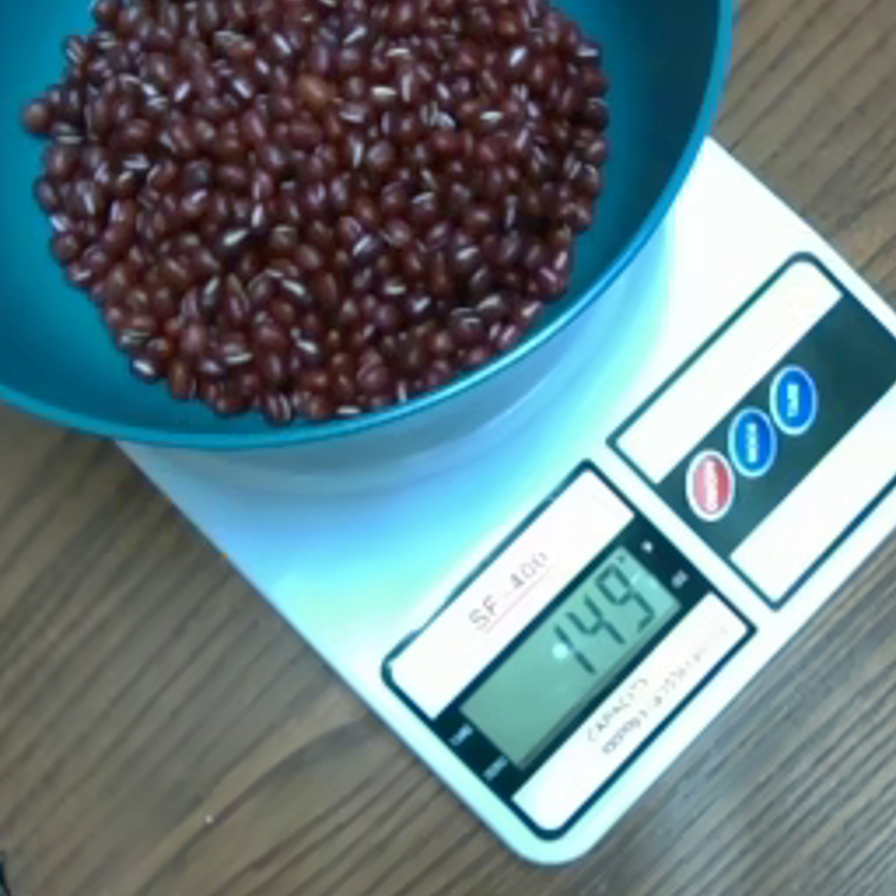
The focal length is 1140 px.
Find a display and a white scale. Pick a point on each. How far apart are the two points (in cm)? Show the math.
Display: pixel (614, 614), depth ~ 26.0 cm
White scale: pixel (558, 551), depth ~ 25.9 cm
Offset in the image plane ~ 1.9 cm
Depth offset = 26.0 - 25.9 = 0.1 cm
Distance = sqrt(offset in the image plane**2 + depth offset**2) = sqrt(1.9**2 + 0.1**2) = 1.9 cm
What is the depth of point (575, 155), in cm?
24.7
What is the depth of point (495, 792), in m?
0.25
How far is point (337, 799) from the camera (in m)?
0.27
